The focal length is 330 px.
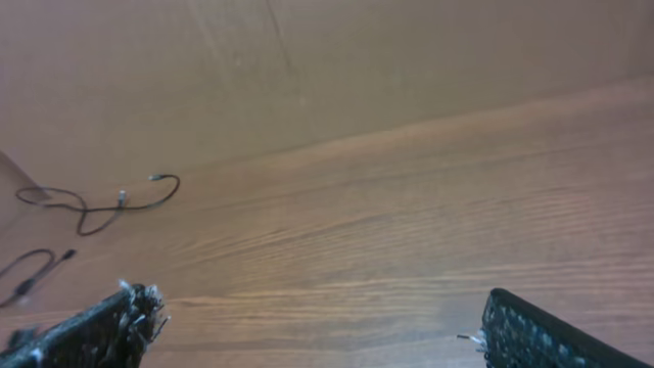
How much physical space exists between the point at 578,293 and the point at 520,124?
34.6 centimetres

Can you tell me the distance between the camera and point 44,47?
67.0 centimetres

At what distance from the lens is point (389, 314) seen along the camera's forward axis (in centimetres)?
40.2

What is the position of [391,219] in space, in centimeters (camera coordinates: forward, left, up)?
(51.9, -10.6, -5.7)

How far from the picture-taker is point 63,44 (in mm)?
664

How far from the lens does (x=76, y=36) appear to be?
2.138ft

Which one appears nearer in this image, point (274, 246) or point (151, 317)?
point (151, 317)

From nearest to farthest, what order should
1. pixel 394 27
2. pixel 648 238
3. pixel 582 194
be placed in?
pixel 648 238 < pixel 582 194 < pixel 394 27

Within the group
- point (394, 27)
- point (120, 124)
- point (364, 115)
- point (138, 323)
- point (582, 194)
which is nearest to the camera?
point (138, 323)

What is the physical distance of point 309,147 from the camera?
756 millimetres

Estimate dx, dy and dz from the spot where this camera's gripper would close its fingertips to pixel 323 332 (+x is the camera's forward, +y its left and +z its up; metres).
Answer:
(0.314, 0.001, -0.151)

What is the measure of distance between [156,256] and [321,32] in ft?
1.69

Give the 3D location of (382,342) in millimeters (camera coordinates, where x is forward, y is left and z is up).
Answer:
(379, -67, -184)

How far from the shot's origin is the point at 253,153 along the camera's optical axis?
79.7 centimetres

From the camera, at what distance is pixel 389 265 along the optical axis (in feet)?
1.50

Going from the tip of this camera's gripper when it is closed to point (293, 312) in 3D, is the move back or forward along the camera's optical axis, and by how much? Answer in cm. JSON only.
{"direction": "forward", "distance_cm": 34.8}

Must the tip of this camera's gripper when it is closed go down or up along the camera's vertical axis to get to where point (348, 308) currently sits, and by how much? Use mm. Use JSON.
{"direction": "down", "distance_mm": 126}

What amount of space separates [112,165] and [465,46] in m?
0.87

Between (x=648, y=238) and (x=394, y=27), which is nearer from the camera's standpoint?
(x=648, y=238)

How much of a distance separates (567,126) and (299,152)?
1.672 feet

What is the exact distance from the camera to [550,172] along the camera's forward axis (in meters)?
0.50

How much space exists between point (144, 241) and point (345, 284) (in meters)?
0.44

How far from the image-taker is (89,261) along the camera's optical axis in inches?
26.25

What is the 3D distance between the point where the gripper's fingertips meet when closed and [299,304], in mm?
379

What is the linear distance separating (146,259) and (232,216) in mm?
176

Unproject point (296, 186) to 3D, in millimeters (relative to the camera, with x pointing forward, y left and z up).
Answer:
(655, 53, -8)

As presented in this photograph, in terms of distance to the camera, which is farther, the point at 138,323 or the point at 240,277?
the point at 240,277
